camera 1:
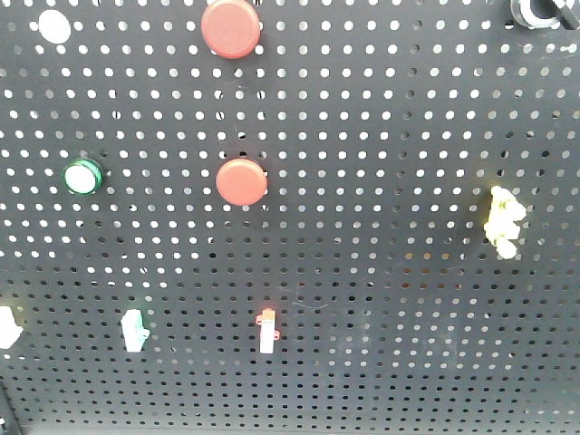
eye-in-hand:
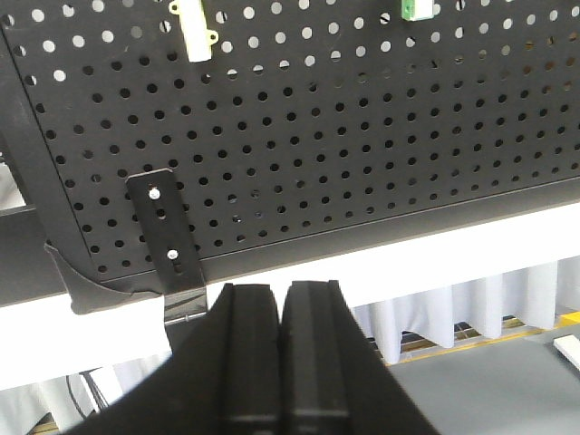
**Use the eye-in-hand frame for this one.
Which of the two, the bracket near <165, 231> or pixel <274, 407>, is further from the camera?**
The bracket near <165, 231>.

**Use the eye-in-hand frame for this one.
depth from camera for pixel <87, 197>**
0.287 meters.

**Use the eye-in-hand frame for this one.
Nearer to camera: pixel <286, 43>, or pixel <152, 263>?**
Pixel <286, 43>.

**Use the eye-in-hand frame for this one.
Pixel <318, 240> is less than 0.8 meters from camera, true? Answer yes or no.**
Yes.

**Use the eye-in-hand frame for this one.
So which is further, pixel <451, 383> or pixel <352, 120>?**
Pixel <451, 383>.

